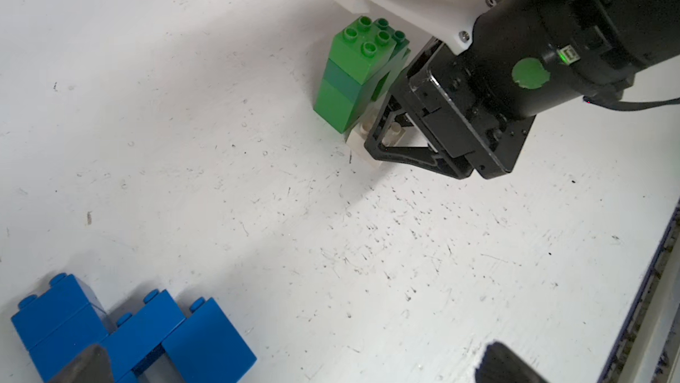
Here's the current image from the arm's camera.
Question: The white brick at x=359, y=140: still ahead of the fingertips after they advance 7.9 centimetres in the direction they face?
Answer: yes

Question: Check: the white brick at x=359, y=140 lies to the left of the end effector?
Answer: no

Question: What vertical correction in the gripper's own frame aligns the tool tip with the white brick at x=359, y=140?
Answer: down by 3.8 centimetres

